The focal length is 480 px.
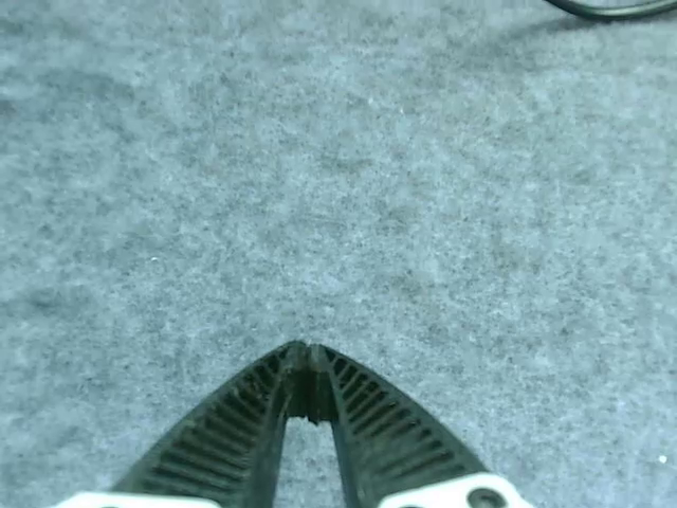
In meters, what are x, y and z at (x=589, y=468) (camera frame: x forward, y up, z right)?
(0.142, -0.064, 0.071)

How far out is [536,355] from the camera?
0.488 ft

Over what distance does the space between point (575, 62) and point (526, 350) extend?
0.346 feet

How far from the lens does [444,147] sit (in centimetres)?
16.2

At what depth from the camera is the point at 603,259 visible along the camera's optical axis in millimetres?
158

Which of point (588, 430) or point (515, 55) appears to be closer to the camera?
point (588, 430)

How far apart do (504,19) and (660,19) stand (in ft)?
0.204

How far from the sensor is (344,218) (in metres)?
0.154

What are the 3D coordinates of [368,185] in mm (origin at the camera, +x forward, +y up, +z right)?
(157, 23, 6)

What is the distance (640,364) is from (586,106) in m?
0.089

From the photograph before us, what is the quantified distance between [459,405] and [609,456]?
48mm

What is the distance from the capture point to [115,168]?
6.02 inches

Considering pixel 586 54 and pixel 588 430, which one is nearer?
pixel 588 430

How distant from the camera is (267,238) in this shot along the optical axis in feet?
0.496

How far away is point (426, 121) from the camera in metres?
0.163

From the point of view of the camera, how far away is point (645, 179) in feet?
0.543

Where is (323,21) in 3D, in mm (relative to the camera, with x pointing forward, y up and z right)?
(168, 82, -9)

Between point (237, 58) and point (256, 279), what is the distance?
0.251 feet

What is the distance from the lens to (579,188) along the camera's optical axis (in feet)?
0.533
